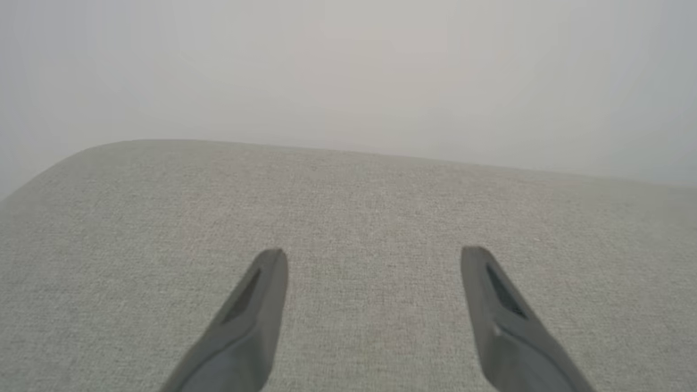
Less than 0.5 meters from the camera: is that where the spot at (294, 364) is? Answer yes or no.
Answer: yes
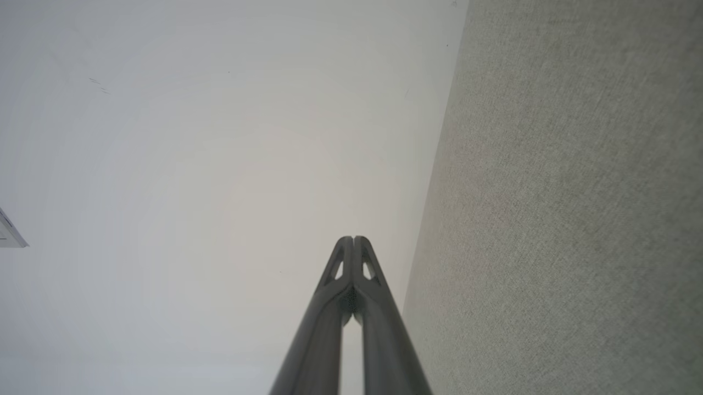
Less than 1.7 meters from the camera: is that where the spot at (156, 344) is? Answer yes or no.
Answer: yes
